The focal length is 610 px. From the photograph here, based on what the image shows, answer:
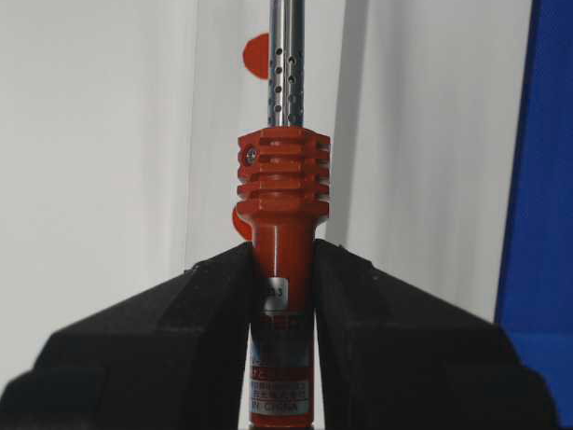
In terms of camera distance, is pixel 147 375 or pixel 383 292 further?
pixel 383 292

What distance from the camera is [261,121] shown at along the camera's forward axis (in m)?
0.245

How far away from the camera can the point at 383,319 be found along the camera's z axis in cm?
8.8

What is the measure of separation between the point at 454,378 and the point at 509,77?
21.7 centimetres

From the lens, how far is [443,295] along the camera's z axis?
27.3 cm

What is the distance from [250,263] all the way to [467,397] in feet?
0.258

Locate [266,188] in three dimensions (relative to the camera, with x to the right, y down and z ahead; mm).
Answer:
(-5, -6, 147)

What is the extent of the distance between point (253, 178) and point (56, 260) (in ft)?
0.424

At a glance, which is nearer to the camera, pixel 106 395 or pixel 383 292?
pixel 106 395

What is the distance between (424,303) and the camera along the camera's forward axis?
9.8cm

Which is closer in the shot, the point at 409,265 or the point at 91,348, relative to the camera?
the point at 91,348

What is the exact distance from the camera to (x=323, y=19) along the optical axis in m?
0.241

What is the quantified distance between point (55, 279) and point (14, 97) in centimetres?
7.3

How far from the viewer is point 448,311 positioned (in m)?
0.094

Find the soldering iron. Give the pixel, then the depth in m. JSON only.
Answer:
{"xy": [281, 182], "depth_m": 0.147}

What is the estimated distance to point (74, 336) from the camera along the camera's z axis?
0.261ft

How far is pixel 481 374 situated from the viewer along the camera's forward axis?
0.076m

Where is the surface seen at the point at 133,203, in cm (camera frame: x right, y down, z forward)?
(-6.2, -0.5, 24.7)
